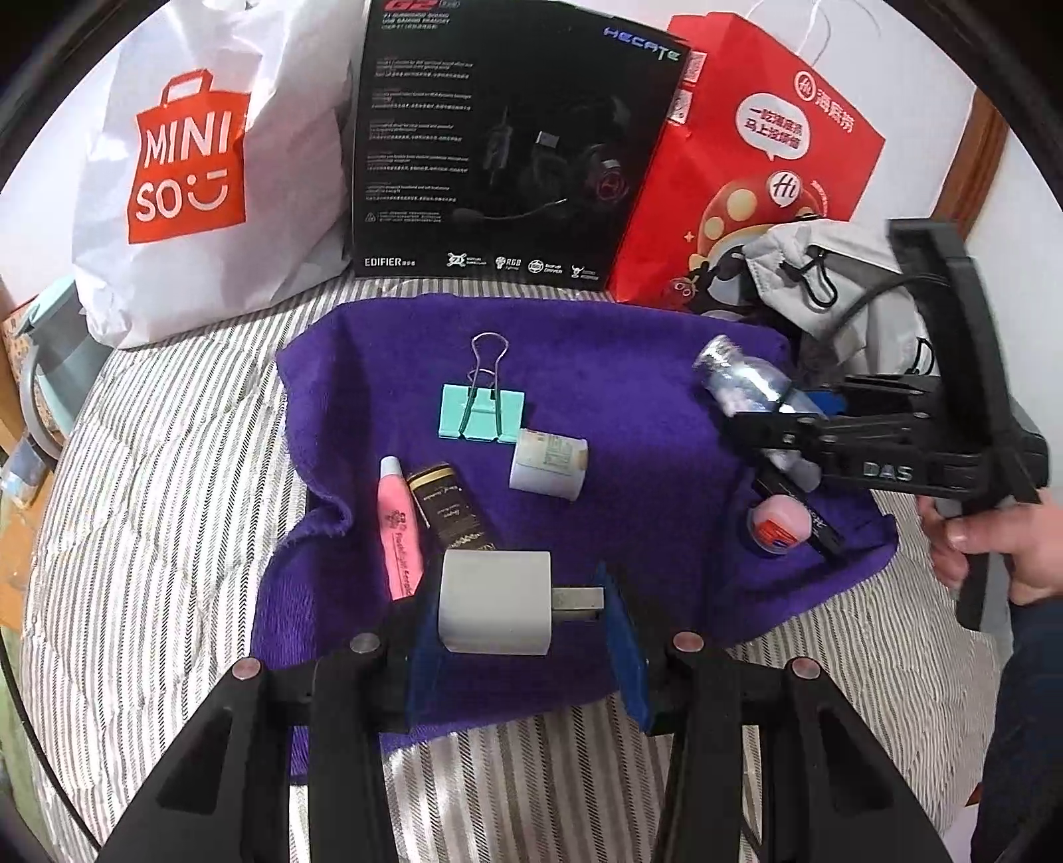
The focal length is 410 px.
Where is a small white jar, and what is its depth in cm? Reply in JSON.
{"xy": [549, 462], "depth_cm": 17.9}
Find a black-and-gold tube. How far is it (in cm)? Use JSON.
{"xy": [449, 508], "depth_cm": 17.5}
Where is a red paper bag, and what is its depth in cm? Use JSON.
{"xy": [765, 153], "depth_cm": 20.2}
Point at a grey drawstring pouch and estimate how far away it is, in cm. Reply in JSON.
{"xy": [818, 273], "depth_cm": 22.4}
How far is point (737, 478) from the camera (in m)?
0.232
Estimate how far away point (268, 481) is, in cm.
17.9
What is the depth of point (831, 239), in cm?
20.5
